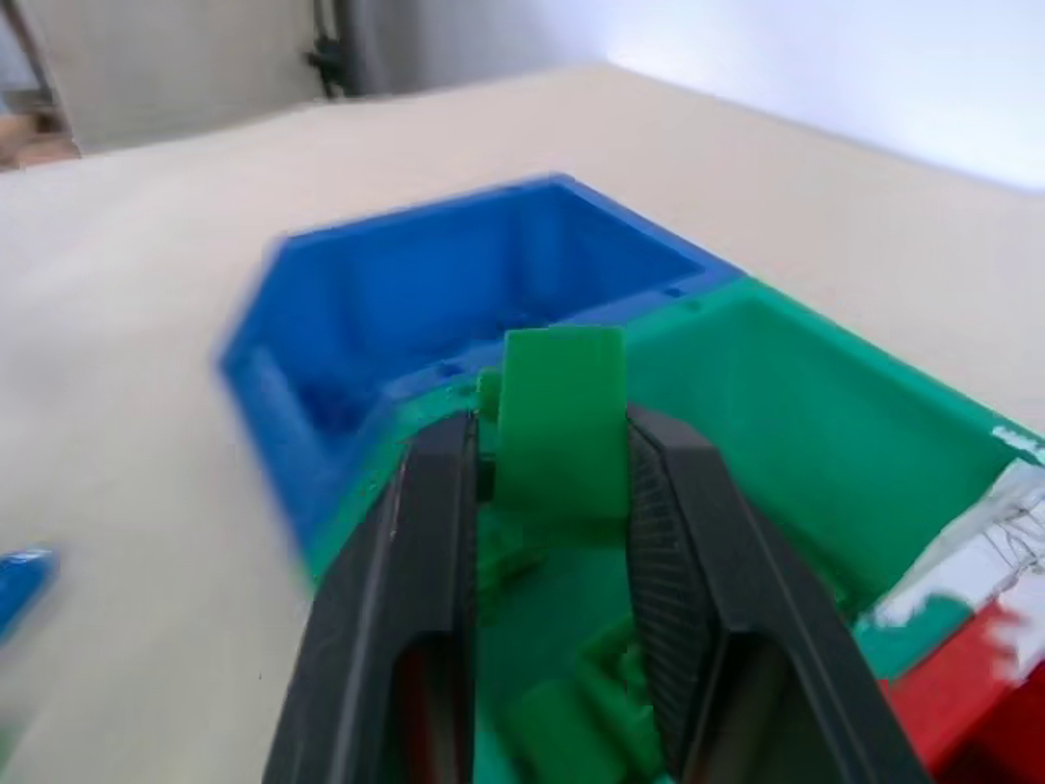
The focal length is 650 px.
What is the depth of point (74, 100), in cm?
83.9
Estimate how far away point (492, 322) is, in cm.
31.6
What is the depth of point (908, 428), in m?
0.18
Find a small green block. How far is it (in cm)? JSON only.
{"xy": [564, 422], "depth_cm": 9.0}
